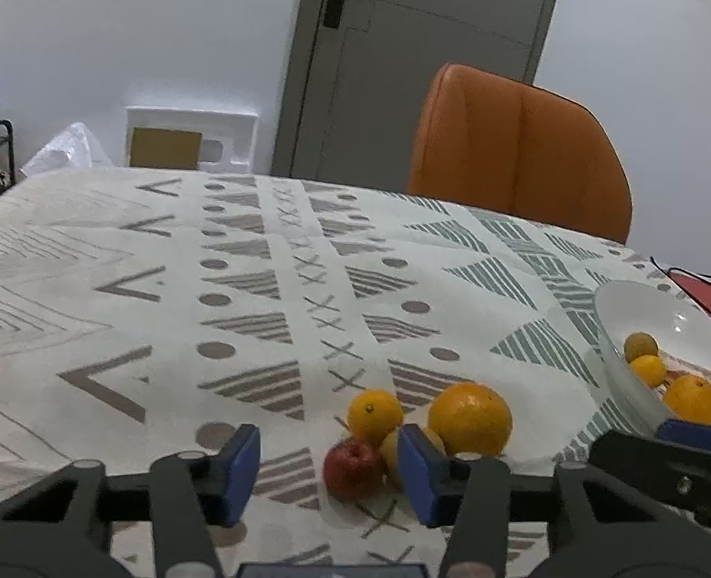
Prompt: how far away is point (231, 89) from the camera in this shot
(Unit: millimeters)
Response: About 1481 millimeters

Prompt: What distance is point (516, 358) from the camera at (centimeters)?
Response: About 28.0 centimeters

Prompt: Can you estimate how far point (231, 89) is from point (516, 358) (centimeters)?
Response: About 148.8 centimeters

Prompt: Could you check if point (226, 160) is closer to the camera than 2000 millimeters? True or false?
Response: True

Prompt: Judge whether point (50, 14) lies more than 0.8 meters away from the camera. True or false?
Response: True

